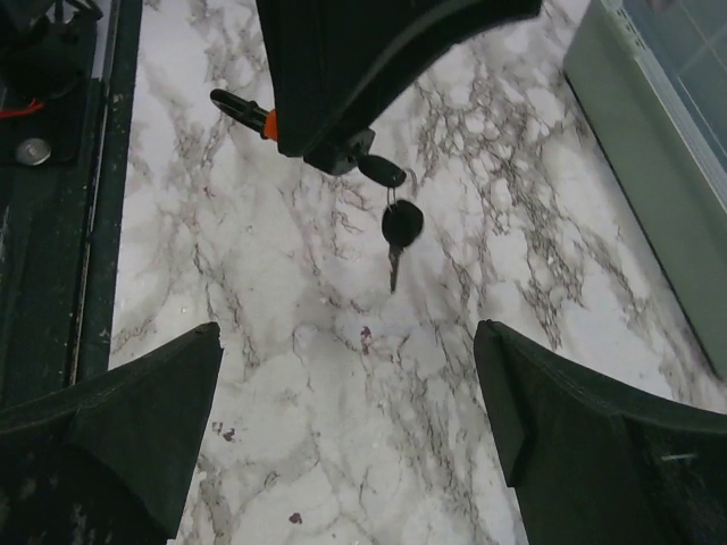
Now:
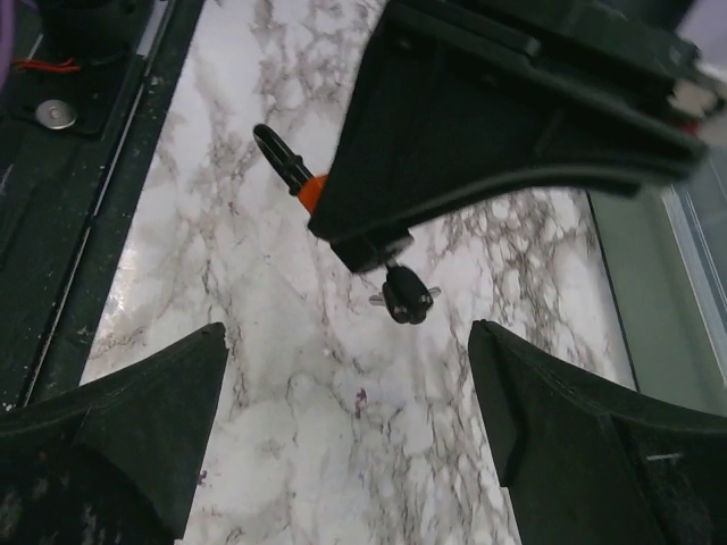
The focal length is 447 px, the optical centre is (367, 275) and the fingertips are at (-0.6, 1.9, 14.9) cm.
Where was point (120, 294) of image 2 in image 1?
[125, 293]
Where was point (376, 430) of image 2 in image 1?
[386, 361]
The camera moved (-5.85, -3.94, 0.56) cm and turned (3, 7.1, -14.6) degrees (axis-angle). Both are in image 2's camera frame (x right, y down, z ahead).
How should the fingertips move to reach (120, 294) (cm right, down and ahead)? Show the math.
Same point in image 1: (125, 293)
Lens distortion: small
With the camera's turn undone = (125, 293) rotated by (-3, -7.1, 14.6) degrees = (49, 245)
Shift in x = 49 − 120 = -71 px
Pixels from centre = 49 − 367 = -318 px
Depth = (focal length × move right − pixels from centre × move ahead) ÷ shift = (447 × (-5.85) − (-318) × 0.56) ÷ (-71) = (-2614.95 − (-178.08)) ÷ (-71) = -2436.87 ÷ (-71) = 34.3 cm
Right of the camera = (x − centre x) × depth ÷ focal length = (120 − 367) × 34.3 ÷ 447 = -19.0 cm
Down from the camera = (y − centre y) × depth ÷ focal length = (294 − 275) × 34.3 ÷ 447 = 1.5 cm
From the fingertips = (right, down, depth) − fingertips = (-19.0, 1.5, 34.3) − (-0.6, 1.9, 14.9) = (-18.4, -0.4, 19.4) cm
If I closed now, would that point be between the fingertips? no
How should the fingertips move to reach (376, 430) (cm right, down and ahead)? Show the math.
Same point in image 1: (386, 361)
Lens distortion: small
With the camera's turn undone = (386, 361) rotated by (-3, -7.1, 14.6) degrees = (305, 381)
Shift in x = 305 − 376 = -71 px
Pixels from centre = 305 − 367 = -62 px
Depth = (focal length × move right − pixels from centre × move ahead) ÷ shift = (447 × (-5.85) − (-62) × 0.56) ÷ (-71) = (-2614.95 − (-34.72)) ÷ (-71) = -2580.23 ÷ (-71) = 36.3 cm
Right of the camera = (x − centre x) × depth ÷ focal length = (376 − 367) × 36.3 ÷ 447 = 0.7 cm
Down from the camera = (y − centre y) × depth ÷ focal length = (430 − 275) × 36.3 ÷ 447 = 12.6 cm
From the fingertips = (right, down, depth) − fingertips = (0.7, 12.6, 36.3) − (-0.6, 1.9, 14.9) = (1.3, 10.7, 21.4) cm
If I closed now, would that point be between the fingertips? no
